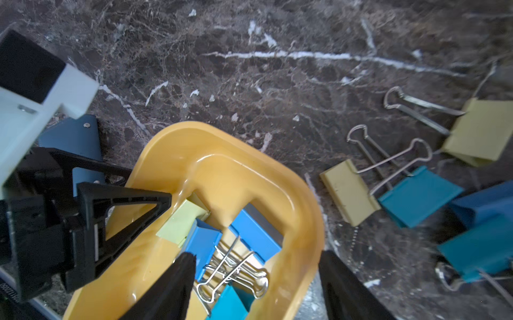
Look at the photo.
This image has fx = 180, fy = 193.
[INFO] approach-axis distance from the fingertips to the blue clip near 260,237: 61 millimeters
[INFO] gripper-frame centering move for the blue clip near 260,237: right 5 millimeters, down 51 millimeters
